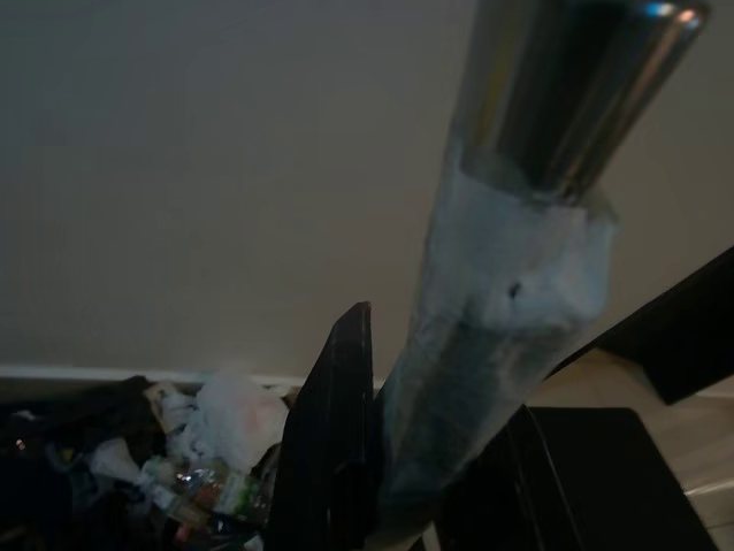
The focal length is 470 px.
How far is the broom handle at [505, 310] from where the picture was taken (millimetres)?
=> The camera is 57 millimetres from the broom handle at [505, 310].
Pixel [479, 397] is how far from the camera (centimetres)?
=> Around 6.1 centimetres.
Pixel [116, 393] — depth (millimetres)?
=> Somewhere near 733 millimetres.
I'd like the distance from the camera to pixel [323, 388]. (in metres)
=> About 0.074 metres.
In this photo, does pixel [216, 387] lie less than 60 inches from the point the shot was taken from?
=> Yes.
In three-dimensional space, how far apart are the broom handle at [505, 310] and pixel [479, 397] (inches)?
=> I'd say 0.5 inches.
